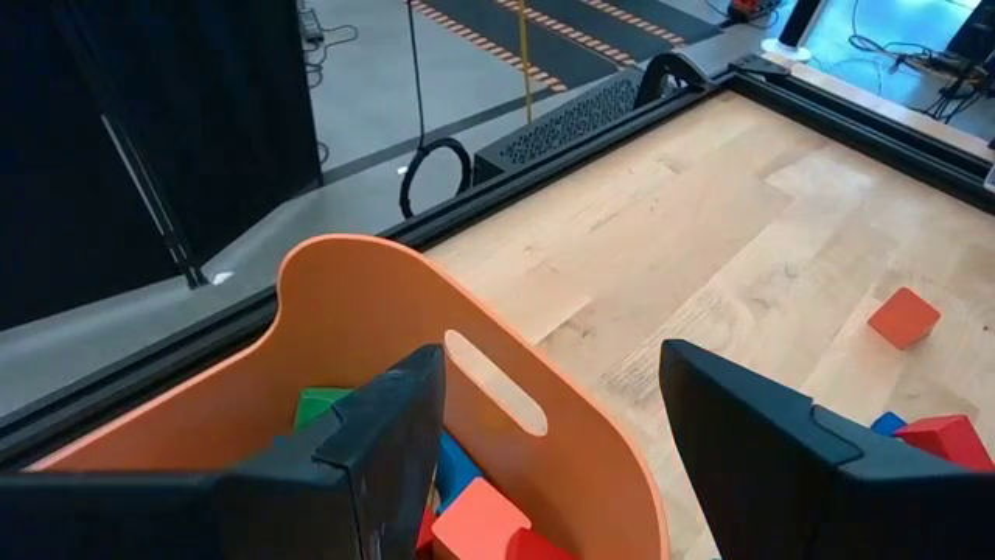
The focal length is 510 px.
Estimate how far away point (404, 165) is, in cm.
183.6
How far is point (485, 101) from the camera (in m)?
2.257
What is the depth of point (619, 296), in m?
0.375
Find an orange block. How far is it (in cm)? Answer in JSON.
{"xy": [907, 318], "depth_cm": 36.2}
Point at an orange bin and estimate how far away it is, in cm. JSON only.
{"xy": [370, 302], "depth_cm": 23.2}
